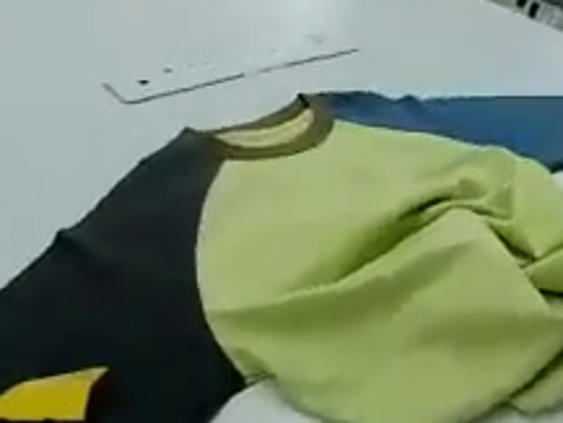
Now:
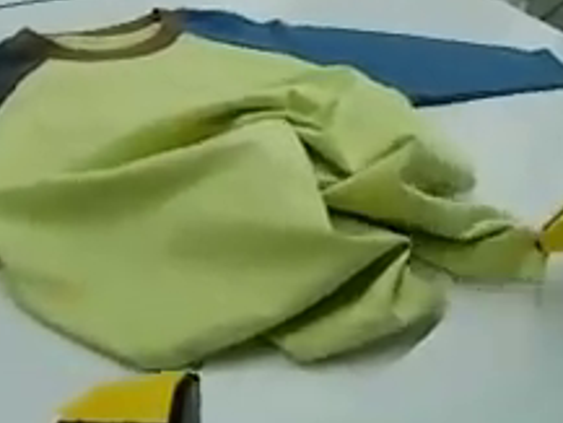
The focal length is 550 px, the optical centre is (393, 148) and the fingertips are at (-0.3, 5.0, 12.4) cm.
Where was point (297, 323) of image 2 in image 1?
[528, 386]
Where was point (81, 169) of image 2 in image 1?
[314, 281]
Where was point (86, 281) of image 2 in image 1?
[354, 380]
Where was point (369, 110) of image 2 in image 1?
[536, 194]
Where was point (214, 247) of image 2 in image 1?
[454, 335]
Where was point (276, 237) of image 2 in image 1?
[507, 322]
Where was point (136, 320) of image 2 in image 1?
[408, 406]
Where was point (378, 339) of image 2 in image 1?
out of view
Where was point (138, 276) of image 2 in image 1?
[398, 369]
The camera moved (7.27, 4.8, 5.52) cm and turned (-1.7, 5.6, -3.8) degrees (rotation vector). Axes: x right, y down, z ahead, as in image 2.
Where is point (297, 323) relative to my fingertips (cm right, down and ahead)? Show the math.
In image 1: (528, 386)
Lens distortion: too large to triangulate
Depth by eye: about 21.0 cm
Right of the camera: about -3.9 cm
Down from the camera: about 7.0 cm
Offset = (right, down, depth) - fingertips = (-3.9, 7.0, 21.0) - (-0.3, 5.0, 12.4) = (-3.6, 2.0, 8.6) cm
Is that point where the fingertips would close? no
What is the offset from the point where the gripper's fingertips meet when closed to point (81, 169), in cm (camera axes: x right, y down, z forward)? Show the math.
In image 1: (314, 281)
Lens distortion: too large to triangulate
Depth by eye: about 23.6 cm
Right of the camera: about -15.2 cm
Down from the camera: about 1.0 cm
Offset = (right, down, depth) - fingertips = (-15.2, 1.0, 23.6) - (-0.3, 5.0, 12.4) = (-14.9, -4.0, 11.2) cm
Is that point where the fingertips would close? no
